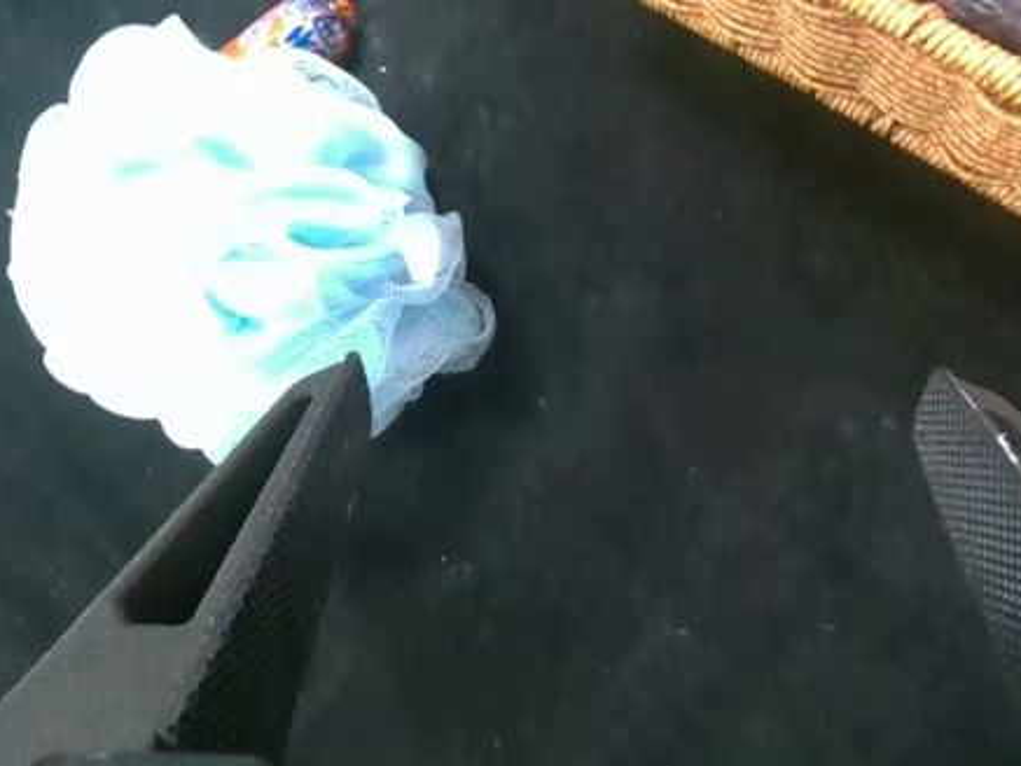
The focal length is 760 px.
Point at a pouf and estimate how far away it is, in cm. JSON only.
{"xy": [232, 237], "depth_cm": 20.6}
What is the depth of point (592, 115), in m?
0.286
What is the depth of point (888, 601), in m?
0.246
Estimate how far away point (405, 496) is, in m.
0.297
